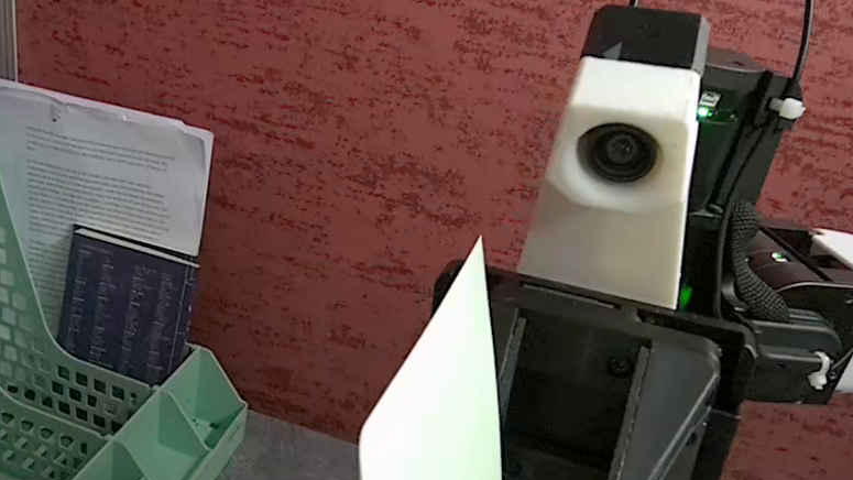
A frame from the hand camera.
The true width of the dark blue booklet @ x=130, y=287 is 13 cm.
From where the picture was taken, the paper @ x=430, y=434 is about 12 cm away.
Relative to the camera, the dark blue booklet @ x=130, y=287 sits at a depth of 74 cm.
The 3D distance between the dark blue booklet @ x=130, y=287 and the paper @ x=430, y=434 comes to 67 cm.
